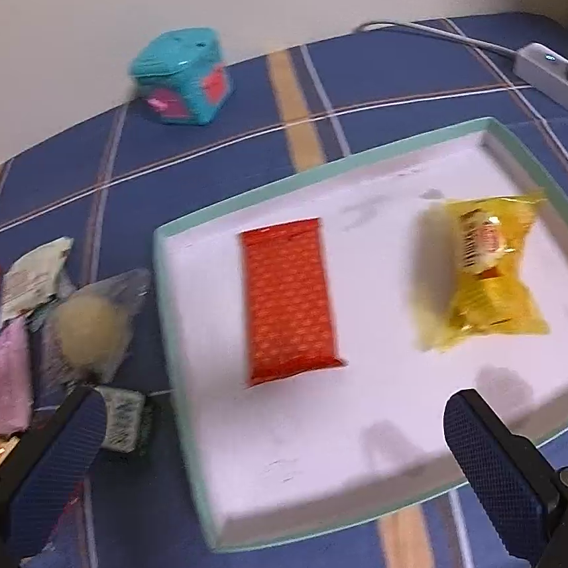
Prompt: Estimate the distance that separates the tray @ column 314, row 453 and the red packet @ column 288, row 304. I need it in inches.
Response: approx 3.8 inches

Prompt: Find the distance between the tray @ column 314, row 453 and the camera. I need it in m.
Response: I'd estimate 0.224 metres.

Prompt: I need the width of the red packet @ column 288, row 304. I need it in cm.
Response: I'd estimate 5.5 centimetres.

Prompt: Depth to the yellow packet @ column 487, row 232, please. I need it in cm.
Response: I'd say 21.2 centimetres.

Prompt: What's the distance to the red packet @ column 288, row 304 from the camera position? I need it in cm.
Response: The red packet @ column 288, row 304 sits about 26.6 centimetres away.

